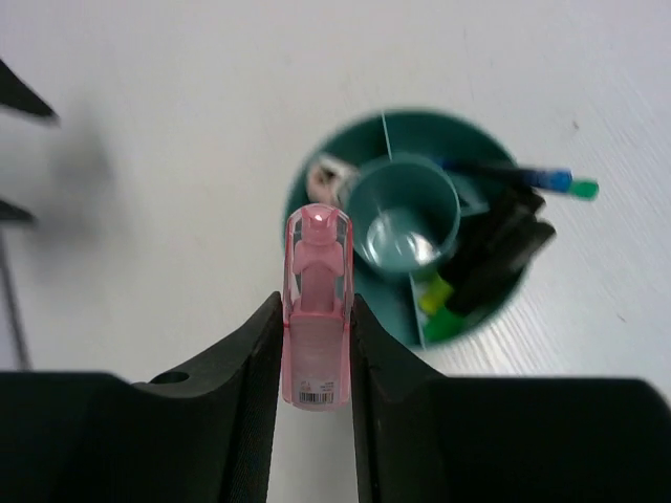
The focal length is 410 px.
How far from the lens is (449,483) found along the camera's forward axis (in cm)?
3.4

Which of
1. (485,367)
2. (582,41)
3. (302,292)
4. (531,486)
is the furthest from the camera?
(582,41)

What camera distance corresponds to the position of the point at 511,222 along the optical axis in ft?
0.713

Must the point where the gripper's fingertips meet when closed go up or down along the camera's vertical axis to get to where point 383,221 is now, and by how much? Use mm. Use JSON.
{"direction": "up", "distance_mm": 42}

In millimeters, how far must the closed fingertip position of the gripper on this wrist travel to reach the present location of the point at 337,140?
149

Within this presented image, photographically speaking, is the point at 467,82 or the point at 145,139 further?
the point at 145,139

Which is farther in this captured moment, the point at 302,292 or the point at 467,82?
the point at 467,82

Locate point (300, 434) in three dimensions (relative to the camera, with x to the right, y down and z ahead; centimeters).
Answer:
(-2.8, 14.1, 32.7)

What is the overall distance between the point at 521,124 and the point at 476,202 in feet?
0.458

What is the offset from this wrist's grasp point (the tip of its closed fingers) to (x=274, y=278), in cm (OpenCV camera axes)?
(-4.7, 0.1, 20.5)

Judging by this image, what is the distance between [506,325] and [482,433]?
12.01 inches

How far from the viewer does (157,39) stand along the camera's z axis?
43.0 centimetres

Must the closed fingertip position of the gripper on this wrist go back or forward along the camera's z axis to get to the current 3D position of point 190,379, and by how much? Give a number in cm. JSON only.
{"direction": "back", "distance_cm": 7.6}

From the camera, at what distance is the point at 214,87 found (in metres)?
0.404

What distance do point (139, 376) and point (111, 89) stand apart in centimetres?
29.9

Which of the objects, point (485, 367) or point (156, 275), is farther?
point (156, 275)

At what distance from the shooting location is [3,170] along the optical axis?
0.443 m

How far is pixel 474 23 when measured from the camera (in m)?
0.359

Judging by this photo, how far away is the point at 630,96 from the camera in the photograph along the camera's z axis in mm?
320

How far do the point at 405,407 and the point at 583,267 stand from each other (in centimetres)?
31.8

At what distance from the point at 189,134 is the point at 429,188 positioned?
10.49 inches

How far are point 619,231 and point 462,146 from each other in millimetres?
147

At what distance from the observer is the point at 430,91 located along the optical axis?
35.6cm

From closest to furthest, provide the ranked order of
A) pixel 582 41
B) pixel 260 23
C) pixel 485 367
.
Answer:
pixel 485 367, pixel 582 41, pixel 260 23

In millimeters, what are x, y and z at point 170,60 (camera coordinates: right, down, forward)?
(-171, -205, 421)

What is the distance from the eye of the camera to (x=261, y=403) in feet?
0.309

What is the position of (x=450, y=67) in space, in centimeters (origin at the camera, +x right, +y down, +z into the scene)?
(10.0, -16.6, 35.6)
